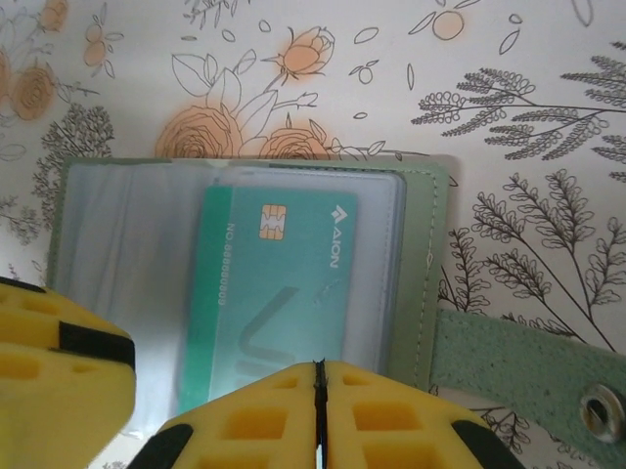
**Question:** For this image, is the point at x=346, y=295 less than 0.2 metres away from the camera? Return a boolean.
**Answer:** true

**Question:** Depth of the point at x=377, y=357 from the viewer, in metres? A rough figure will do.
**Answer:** Estimated at 0.11 metres.

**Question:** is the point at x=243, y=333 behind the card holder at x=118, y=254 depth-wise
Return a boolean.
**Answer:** false

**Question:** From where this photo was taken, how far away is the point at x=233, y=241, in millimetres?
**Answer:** I'd say 126 millimetres.

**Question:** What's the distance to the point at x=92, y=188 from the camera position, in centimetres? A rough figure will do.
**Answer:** I'd estimate 15 centimetres.

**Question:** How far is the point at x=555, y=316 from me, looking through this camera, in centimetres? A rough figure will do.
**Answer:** About 10 centimetres from the camera.

